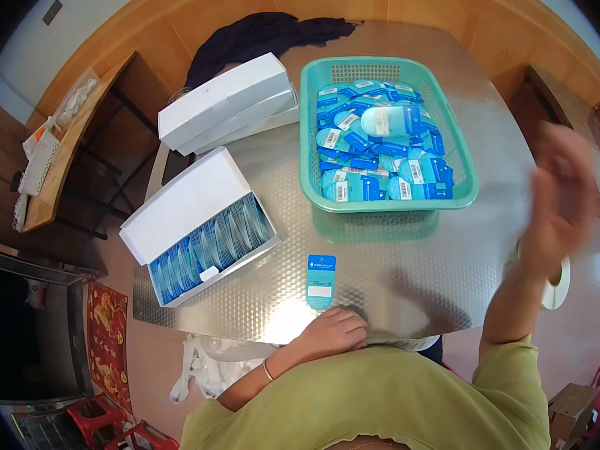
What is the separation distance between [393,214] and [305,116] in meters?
0.372

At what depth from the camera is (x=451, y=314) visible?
0.474m

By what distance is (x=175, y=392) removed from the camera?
81.3 centimetres

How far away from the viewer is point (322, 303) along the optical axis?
37.7 centimetres

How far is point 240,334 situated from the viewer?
262.6cm

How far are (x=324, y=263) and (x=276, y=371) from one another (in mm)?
200

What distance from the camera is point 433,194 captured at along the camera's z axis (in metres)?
0.346

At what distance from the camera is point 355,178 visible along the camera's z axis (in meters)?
0.384

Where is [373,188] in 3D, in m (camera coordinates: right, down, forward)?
(0.123, -0.062, 0.368)

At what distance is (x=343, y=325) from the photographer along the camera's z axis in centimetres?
30.8

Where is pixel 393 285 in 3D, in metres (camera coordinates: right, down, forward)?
(0.237, 0.150, 0.534)

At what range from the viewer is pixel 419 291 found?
0.516 m

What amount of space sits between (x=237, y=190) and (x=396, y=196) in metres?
0.274

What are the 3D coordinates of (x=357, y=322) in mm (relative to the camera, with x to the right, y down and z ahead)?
(86, 147, 317)

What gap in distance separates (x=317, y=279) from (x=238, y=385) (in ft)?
0.759

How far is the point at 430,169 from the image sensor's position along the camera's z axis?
1.155 ft

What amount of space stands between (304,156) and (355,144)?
9.6 cm
